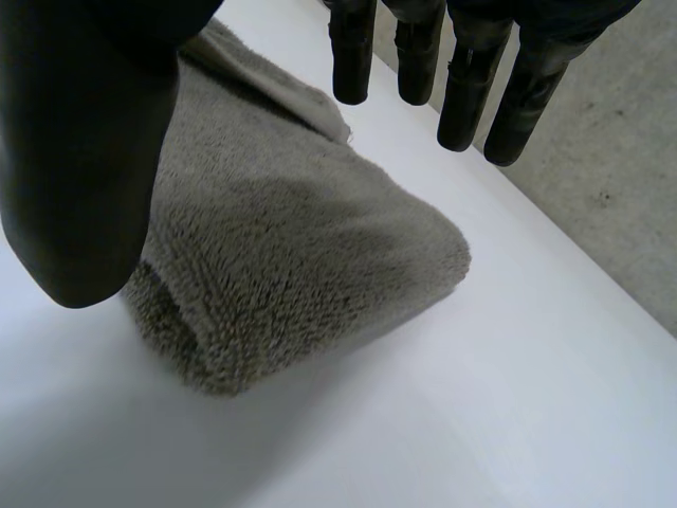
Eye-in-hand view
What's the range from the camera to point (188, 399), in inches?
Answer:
I'd say 5.6 inches.
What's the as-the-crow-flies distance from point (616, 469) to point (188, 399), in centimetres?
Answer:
Around 26.7 centimetres.
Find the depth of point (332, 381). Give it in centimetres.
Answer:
It's 18.1 centimetres away.
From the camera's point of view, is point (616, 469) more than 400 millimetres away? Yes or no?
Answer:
no
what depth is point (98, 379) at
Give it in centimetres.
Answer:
It's 13.3 centimetres away.
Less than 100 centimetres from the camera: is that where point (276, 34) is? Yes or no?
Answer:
yes
